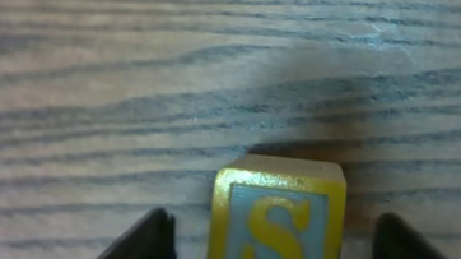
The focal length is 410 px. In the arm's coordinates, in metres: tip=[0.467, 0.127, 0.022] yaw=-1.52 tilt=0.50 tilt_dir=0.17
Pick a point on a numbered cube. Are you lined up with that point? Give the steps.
Numbered cube: pixel (278, 202)
Going straight down, the gripper lands at: (283, 233)
Error right in the image ≈ -0.001 m
Error up in the image ≈ 0.009 m
Image right, in the arm's axes = (cos(yaw), sin(yaw)) = (cos(-1.52), sin(-1.52)) = (0.051, -0.999)
Image up, in the arm's axes = (-sin(yaw), cos(yaw)) = (0.999, 0.051)
Move = error right × image right + error up × image up = -0.001 × (0.051, -0.999) + 0.009 × (0.999, 0.051) = (0.009, 0.001) m
Goal = tip + move = (0.467, 0.127) + (0.009, 0.001) = (0.476, 0.128) m
Distance to move = √(0.009² + 0.001²) = 0.009 m
Lined up (within 0.02 m)? 0.009 < 0.02, so yes
